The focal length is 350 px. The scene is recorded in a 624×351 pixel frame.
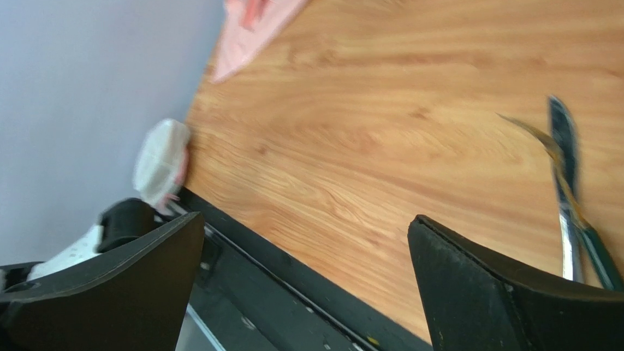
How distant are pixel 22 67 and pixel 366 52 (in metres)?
0.651

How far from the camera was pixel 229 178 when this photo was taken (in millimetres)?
586

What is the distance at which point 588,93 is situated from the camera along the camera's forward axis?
268 millimetres

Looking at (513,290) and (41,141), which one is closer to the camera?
(513,290)

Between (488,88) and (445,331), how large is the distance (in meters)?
0.276

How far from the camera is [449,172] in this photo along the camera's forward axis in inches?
12.86

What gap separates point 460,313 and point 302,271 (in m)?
0.337

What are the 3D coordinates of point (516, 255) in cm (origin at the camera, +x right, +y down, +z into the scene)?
(15.7, 6.1, 27.1)

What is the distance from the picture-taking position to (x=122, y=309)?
8.4 centimetres

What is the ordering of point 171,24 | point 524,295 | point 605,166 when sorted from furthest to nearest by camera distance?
point 171,24 → point 605,166 → point 524,295

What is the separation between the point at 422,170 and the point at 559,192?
4.51 inches

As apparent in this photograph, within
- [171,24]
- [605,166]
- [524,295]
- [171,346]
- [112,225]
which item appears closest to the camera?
[524,295]

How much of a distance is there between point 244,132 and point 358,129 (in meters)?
0.242

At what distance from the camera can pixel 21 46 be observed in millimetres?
642

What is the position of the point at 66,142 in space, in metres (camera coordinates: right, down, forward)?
(-0.509, -0.068, 0.713)

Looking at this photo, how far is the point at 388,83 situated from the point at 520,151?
16.7 cm

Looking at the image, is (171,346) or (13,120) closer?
(171,346)

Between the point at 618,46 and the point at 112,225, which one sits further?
the point at 112,225

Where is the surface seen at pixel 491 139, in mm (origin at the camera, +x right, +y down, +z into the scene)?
(156, -31, 308)

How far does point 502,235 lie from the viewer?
11.08 inches

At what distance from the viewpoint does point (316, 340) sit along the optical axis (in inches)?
14.65

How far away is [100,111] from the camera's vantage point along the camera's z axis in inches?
29.19

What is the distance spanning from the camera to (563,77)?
0.283 m
